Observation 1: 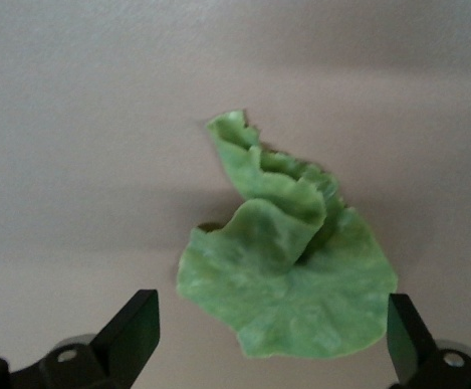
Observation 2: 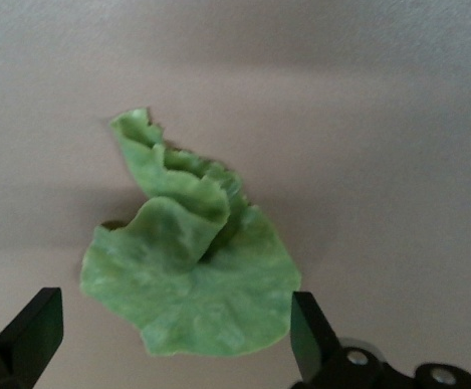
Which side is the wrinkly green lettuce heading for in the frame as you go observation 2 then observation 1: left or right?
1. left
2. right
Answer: 2
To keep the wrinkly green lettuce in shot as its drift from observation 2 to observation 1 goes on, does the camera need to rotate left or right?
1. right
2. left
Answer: 1
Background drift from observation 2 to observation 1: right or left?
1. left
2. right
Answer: 2
